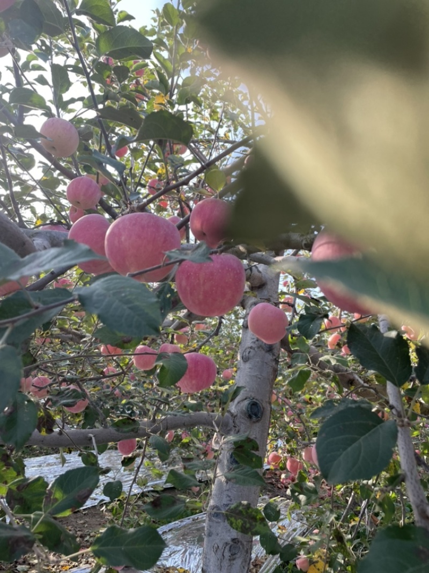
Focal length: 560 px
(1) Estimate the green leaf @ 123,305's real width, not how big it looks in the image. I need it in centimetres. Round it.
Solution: 5 centimeters
